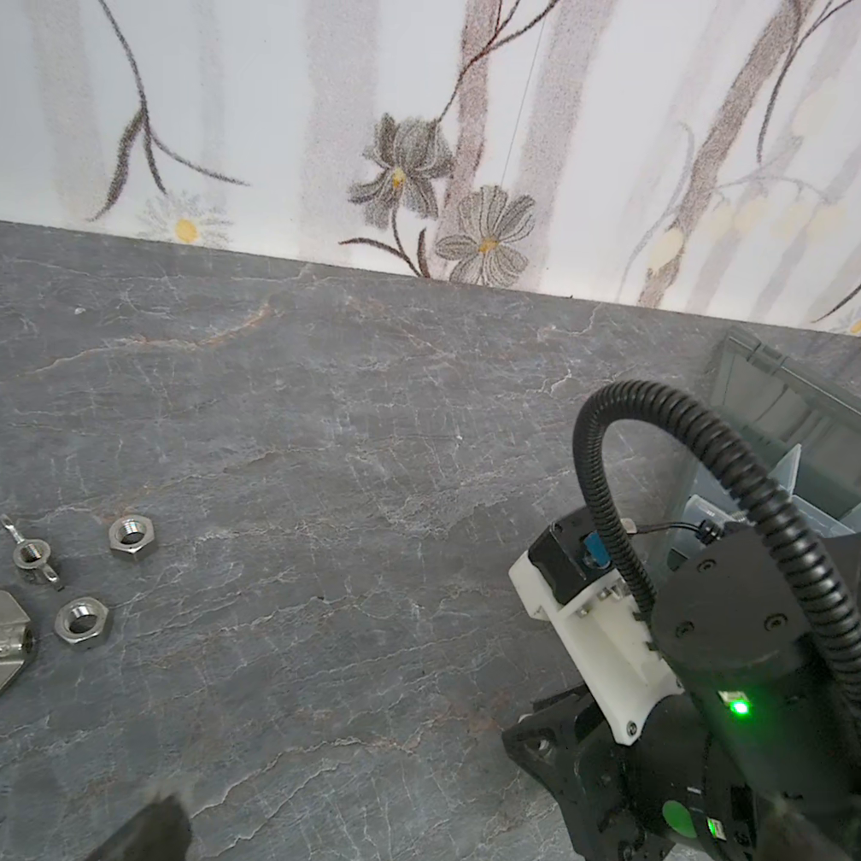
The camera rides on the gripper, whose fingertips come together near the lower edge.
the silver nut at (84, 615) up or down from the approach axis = Down
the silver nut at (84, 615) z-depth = 0.312m
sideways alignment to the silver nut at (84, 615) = Left by 0.208m
